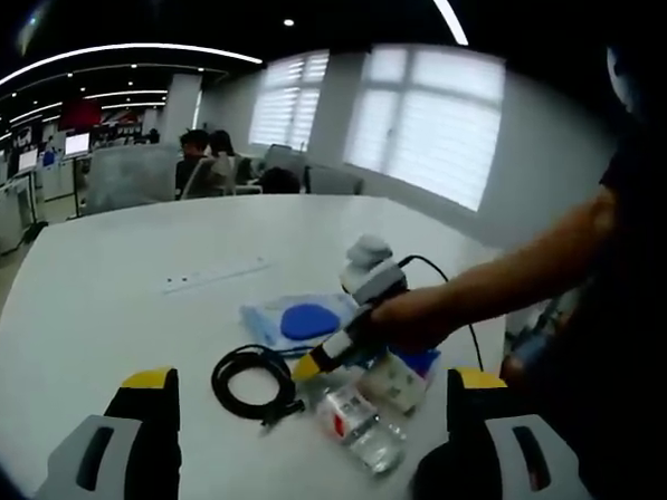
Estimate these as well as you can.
The spot at 238,74: more than 900 cm from the lens or not?
Answer:
no
Any idea how far the spot at 265,97 is from the small blue-and-white packet @ 407,376, in cm?
Answer:
446.9
For this image, determine the depth of the spot at 444,402. [cm]
Answer:
29.1
How far does the white power strip lie from the point of view of this shot, in cm?
Answer:
45.8
Please compute the straight-line distance between the spot at 324,374 and the bottle @ 362,429. [cm]
Answer:
10.5
